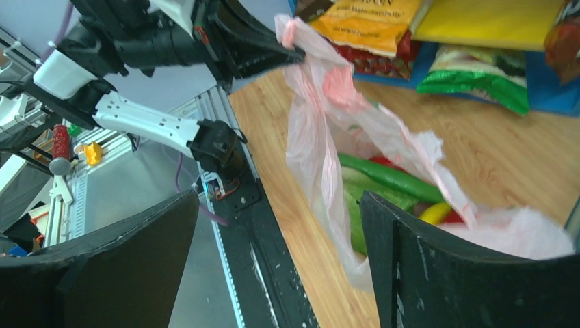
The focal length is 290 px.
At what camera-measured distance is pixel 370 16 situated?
49.3 cm

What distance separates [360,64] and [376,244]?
1.859ft

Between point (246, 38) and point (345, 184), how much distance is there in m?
0.274

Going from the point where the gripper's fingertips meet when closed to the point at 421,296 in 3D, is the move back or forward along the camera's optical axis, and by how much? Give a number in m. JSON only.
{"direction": "back", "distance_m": 0.072}

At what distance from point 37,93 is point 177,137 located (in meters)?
0.227

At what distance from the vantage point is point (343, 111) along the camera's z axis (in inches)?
13.15

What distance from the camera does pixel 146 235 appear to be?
0.320 ft

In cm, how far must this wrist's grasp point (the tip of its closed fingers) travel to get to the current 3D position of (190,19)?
21.3

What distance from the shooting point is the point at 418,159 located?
0.932 ft

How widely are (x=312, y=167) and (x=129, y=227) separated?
303 millimetres

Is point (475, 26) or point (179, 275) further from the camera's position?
point (475, 26)

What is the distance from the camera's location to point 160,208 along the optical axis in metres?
0.114

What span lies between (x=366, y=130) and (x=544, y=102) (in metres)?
0.391

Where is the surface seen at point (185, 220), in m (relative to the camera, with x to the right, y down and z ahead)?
(-0.046, 0.026, 0.133)

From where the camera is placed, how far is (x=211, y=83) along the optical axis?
2.732 ft

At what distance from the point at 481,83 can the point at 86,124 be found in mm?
693

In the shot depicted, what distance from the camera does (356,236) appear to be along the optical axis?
451 millimetres

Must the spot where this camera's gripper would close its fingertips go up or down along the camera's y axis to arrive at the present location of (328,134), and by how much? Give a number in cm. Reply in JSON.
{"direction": "up", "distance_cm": 5.2}

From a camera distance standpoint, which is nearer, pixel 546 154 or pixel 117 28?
pixel 117 28

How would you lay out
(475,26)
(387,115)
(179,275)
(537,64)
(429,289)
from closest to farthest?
(429,289)
(179,275)
(387,115)
(475,26)
(537,64)

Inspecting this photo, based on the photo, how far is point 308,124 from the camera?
0.367 m

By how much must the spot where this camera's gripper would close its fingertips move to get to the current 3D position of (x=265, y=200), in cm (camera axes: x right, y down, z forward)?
(-3.9, 6.0, 44.9)

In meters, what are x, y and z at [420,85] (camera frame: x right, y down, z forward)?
(0.232, -0.134, 0.507)

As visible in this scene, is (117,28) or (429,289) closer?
(429,289)

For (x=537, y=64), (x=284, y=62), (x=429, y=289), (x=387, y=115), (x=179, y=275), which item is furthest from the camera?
(x=537, y=64)

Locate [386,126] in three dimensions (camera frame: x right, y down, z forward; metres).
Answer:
(0.104, -0.037, 0.308)

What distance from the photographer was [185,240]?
133 millimetres
